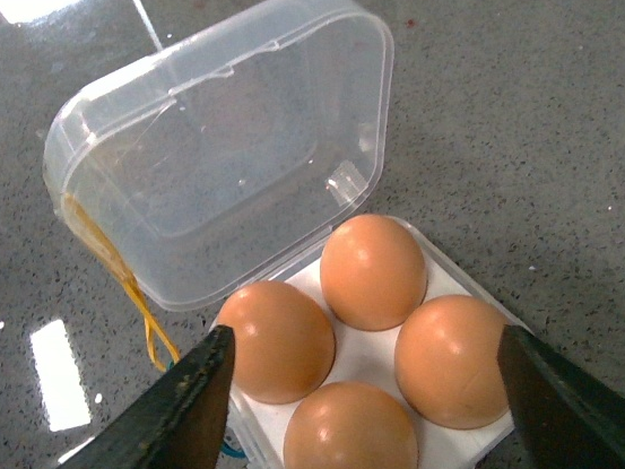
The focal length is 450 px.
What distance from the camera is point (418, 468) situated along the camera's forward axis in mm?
139

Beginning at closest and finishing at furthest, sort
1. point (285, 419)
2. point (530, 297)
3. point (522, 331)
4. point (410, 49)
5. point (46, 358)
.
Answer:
point (522, 331), point (285, 419), point (530, 297), point (46, 358), point (410, 49)

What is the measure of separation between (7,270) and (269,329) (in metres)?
0.206

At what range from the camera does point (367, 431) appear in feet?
0.421

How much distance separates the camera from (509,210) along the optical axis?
0.760 ft

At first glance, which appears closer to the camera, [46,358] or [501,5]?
[46,358]

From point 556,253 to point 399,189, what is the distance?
89 mm

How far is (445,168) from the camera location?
26.0cm

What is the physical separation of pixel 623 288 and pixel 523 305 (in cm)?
4.3

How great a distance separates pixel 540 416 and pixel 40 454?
208mm

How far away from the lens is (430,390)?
0.449 ft

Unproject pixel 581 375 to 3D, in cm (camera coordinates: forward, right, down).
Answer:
(7.9, 4.9, 2.6)

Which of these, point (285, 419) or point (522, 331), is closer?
point (522, 331)

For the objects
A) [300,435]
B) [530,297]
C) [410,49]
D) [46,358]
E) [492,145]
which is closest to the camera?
[300,435]

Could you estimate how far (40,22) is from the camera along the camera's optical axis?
19.95 inches

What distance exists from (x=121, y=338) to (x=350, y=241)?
13.3 cm

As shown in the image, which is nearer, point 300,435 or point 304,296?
point 300,435

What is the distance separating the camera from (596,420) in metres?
0.069

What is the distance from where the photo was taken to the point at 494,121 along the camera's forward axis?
27.7 cm

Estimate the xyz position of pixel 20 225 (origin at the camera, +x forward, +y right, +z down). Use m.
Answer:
(0.293, -0.189, -0.006)

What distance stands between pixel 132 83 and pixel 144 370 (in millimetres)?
148

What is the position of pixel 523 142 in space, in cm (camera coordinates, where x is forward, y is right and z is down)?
(26.0, 12.4, -5.4)

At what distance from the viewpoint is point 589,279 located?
198mm
